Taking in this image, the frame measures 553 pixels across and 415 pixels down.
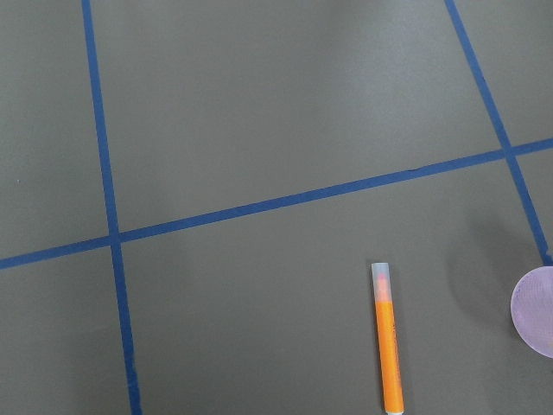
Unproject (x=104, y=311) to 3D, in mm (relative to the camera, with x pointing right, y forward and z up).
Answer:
(-165, 385, -98)

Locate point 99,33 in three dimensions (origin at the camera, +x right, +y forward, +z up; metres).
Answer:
(-0.199, 0.452, 0.199)

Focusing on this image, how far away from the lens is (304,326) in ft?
1.224

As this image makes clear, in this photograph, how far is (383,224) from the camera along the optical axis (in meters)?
0.391

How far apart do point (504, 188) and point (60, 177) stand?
0.449 metres

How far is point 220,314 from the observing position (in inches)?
14.93

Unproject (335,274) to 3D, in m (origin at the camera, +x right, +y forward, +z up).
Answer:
(0.056, 0.382, -0.062)

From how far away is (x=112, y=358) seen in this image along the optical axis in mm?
375

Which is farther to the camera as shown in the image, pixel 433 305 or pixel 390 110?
pixel 390 110

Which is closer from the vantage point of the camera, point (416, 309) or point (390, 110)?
point (416, 309)

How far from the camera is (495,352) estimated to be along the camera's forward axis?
36.1cm

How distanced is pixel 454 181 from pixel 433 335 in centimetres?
14.9

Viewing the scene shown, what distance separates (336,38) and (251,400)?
1.235ft

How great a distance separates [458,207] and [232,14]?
0.318 metres

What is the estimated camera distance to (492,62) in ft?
1.383

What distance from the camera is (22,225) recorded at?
1.335 ft

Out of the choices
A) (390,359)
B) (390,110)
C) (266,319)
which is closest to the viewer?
(390,359)

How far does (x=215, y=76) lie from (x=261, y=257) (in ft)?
0.661

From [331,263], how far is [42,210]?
0.975 feet

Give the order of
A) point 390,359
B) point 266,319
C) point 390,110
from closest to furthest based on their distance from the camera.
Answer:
1. point 390,359
2. point 266,319
3. point 390,110

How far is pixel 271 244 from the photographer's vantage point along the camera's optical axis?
39.2 centimetres

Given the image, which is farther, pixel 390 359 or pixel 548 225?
pixel 548 225

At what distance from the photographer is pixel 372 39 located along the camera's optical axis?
0.434 m
